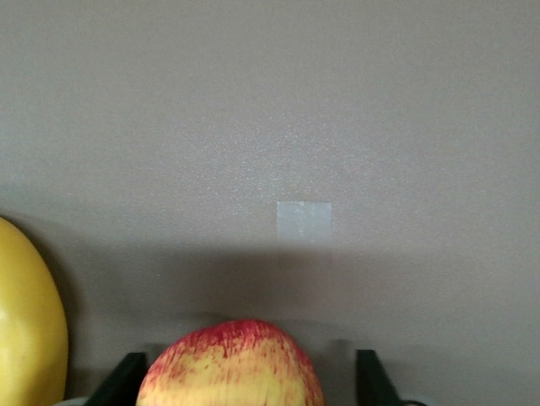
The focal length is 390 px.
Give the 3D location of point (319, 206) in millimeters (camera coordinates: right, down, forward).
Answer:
(21, 2, 165)

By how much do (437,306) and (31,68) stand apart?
20.1cm

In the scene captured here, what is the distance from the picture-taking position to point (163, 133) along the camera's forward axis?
166 mm

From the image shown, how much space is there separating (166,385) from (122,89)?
0.392 feet

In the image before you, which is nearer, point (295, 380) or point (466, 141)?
point (295, 380)

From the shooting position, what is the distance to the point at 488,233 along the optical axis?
0.164m

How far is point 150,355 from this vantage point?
163 millimetres

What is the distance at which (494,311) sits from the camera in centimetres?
16.3

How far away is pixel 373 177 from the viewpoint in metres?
0.165

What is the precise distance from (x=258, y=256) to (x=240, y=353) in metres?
0.048

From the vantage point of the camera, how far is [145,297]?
0.164 m

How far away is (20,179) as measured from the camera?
16.5 cm

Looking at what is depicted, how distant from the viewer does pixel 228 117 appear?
0.545ft

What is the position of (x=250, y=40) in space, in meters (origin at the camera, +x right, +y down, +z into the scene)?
(-0.008, -0.069, 0.167)

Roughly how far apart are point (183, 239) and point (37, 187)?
66 mm

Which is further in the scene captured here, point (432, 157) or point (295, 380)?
point (432, 157)

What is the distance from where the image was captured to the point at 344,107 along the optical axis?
166mm

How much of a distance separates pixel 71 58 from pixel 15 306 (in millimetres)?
103

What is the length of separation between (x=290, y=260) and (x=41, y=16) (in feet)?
0.486

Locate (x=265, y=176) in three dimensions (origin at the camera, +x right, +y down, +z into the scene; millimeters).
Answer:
(-2, -11, 165)

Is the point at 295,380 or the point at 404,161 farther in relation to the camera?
the point at 404,161
